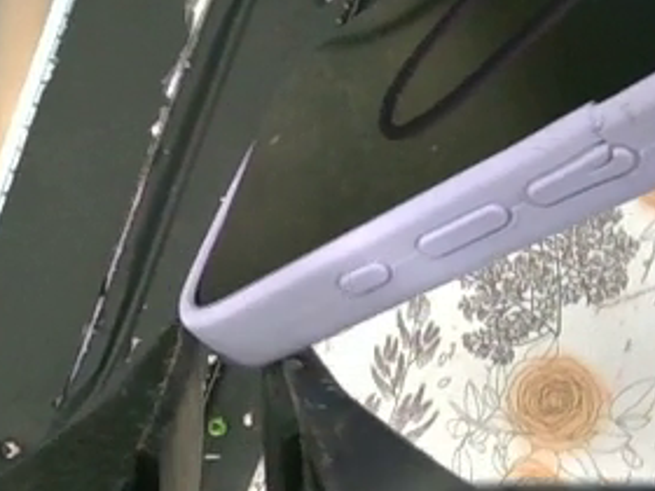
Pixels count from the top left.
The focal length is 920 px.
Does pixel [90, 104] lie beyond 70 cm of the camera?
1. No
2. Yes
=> 1.
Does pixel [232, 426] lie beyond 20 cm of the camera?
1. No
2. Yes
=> 2.
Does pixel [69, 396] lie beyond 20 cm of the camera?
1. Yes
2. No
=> 1.
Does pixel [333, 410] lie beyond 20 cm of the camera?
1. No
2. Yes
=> 1.
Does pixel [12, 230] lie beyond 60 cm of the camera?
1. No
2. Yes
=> 1.
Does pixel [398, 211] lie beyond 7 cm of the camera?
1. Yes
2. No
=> 1.
